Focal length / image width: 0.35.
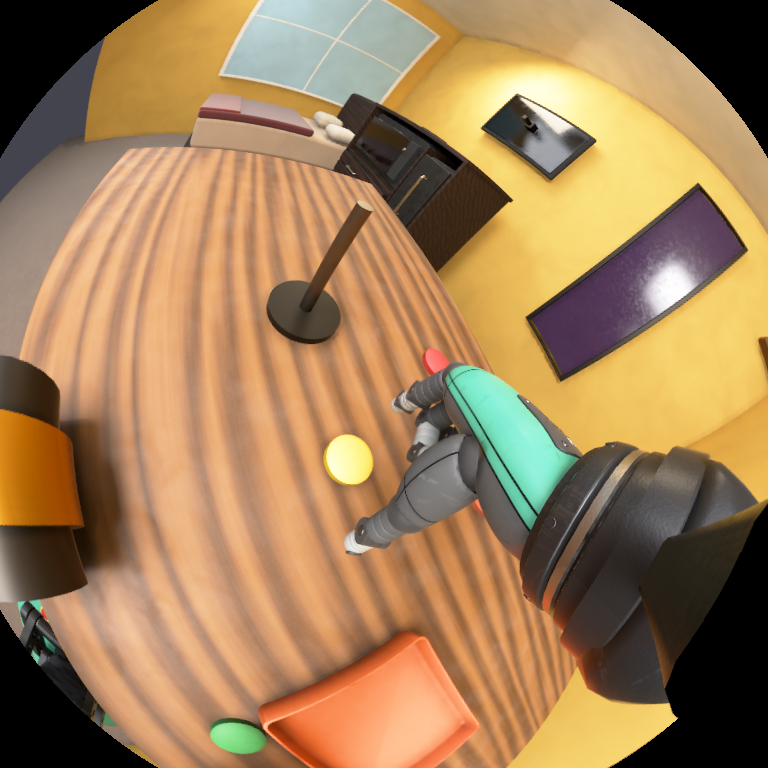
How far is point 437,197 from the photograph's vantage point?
1.202 metres

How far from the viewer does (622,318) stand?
1230mm

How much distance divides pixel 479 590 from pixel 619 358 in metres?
1.868

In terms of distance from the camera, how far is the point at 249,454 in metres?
0.200

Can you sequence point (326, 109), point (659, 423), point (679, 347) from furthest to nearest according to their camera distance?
point (326, 109), point (659, 423), point (679, 347)

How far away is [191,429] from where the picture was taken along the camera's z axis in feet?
0.589

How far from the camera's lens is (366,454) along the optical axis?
0.249 m

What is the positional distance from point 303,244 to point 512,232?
6.820ft

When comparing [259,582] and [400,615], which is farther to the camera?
[400,615]

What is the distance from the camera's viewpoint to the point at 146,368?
0.172 meters

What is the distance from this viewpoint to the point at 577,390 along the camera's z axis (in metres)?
1.592

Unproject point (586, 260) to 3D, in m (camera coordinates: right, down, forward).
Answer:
(1.424, -0.869, 1.370)

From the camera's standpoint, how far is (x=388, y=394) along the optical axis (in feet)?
1.034

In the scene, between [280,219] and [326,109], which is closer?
[280,219]

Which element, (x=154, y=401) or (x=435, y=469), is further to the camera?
(x=154, y=401)

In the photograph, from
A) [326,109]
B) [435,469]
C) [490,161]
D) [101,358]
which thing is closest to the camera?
[435,469]

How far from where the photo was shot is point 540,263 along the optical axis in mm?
1649

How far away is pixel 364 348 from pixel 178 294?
0.230m

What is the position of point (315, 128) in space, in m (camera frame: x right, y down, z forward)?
(-0.679, -2.532, 1.740)

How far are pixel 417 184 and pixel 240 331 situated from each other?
53.79 inches

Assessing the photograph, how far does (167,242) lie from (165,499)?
0.298m

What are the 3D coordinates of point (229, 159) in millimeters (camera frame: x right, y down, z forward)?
(-335, -486, 367)

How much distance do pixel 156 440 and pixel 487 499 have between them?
230 millimetres
